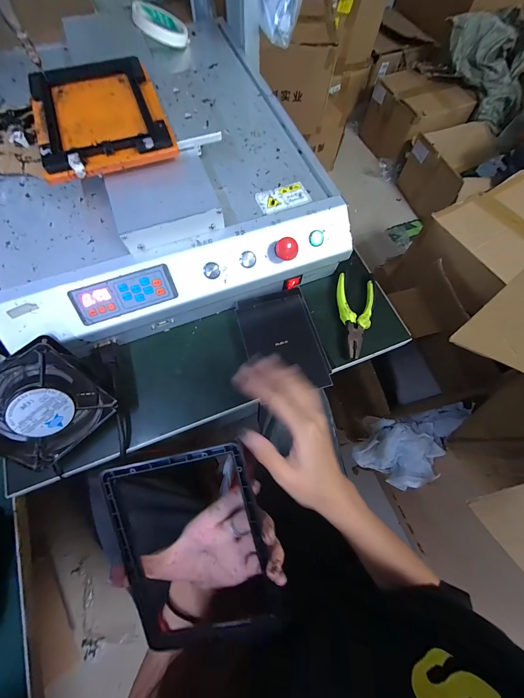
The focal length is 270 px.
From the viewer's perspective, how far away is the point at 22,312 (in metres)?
0.30

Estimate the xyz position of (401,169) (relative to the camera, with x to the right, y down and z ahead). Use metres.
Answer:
(0.817, -1.055, 1.560)

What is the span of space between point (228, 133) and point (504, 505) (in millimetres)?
635

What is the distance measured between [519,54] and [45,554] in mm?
3082

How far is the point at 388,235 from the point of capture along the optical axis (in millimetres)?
1473

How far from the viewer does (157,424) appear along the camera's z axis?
1.230 ft

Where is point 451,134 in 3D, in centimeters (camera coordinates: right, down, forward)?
(100.1, -113.4, 140.7)

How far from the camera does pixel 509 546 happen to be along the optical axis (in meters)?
0.33

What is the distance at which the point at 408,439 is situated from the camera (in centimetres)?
53.2

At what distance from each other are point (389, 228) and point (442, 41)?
1055 millimetres

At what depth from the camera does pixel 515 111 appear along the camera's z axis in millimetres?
1459

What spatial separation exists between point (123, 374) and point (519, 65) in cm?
253.3

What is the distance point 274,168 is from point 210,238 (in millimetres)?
155

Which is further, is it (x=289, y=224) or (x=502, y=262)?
(x=502, y=262)

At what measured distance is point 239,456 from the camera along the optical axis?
209 mm

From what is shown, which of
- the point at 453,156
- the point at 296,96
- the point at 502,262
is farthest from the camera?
the point at 453,156

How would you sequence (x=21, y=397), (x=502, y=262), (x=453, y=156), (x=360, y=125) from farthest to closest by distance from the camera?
(x=360, y=125) > (x=453, y=156) > (x=502, y=262) > (x=21, y=397)

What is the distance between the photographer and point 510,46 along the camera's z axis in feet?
4.66

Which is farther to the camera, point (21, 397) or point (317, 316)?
point (317, 316)

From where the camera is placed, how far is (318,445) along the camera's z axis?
9.67 inches

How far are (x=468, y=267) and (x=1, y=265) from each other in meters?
0.99

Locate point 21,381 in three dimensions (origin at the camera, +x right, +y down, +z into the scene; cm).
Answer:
(-28.6, 3.8, 31.6)

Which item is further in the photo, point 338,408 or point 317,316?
point 338,408
